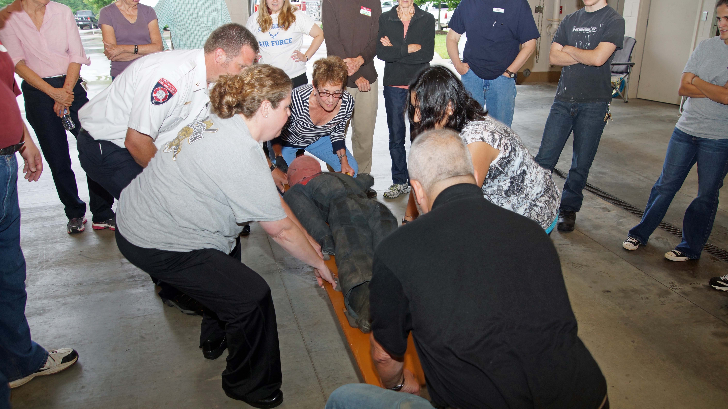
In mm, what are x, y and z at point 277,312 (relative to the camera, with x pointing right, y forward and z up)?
(-502, 2658, -631)

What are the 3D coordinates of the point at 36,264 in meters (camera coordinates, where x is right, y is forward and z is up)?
(-2.31, 3.22, -0.43)

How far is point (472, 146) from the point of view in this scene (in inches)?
72.9

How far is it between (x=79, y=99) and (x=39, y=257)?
4.03 feet

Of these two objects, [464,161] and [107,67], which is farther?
[107,67]

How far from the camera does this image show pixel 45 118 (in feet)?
11.1

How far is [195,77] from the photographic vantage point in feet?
7.77

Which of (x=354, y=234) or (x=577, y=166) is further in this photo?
(x=577, y=166)

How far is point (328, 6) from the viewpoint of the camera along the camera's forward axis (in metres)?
4.11

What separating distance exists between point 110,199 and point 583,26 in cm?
390

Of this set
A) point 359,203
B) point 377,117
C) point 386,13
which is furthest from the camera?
point 377,117

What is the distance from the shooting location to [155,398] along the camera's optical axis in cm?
206

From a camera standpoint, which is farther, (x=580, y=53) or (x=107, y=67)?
(x=107, y=67)

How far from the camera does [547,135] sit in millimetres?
3479

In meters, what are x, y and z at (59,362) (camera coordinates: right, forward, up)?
(-1.48, 2.23, -0.77)

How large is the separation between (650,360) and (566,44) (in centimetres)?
227

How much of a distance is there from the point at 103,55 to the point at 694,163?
15629mm

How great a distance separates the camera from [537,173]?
207 cm

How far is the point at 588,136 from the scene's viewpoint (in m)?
3.35

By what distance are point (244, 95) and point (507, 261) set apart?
114 centimetres

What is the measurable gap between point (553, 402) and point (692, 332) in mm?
1868

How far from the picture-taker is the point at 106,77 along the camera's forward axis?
10898 mm

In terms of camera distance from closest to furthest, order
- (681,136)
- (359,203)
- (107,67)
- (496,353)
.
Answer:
(496,353) < (359,203) < (681,136) < (107,67)
